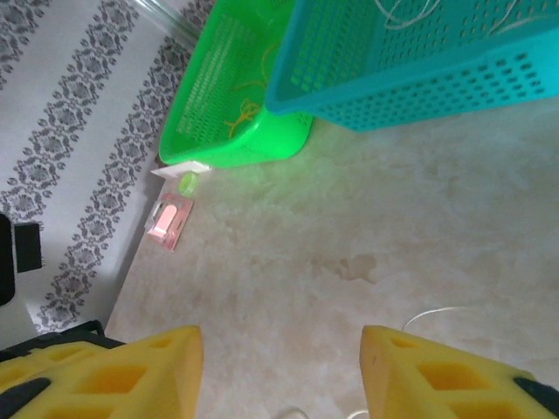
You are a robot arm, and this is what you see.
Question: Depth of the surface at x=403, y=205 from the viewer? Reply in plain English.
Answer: From the look of it, the surface at x=403, y=205 is 12.2 in from the camera.

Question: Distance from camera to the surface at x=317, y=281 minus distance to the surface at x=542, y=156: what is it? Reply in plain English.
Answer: Compared with the surface at x=542, y=156, the surface at x=317, y=281 is farther from the lens by 3.9 in.

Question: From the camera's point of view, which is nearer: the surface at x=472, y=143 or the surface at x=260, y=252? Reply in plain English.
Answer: Between the surface at x=472, y=143 and the surface at x=260, y=252, the one closer to the camera is the surface at x=472, y=143.

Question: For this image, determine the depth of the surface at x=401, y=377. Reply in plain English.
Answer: From the lens, the surface at x=401, y=377 is about 2.6 in away.

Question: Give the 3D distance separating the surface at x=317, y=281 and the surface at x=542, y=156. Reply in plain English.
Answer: The surface at x=542, y=156 lies at a distance from the surface at x=317, y=281 of about 8.4 in.

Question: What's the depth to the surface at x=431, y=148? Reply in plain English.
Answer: The picture puts the surface at x=431, y=148 at a depth of 12.3 in.

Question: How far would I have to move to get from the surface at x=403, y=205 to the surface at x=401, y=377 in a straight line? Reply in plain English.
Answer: The surface at x=403, y=205 and the surface at x=401, y=377 are 10.3 in apart.

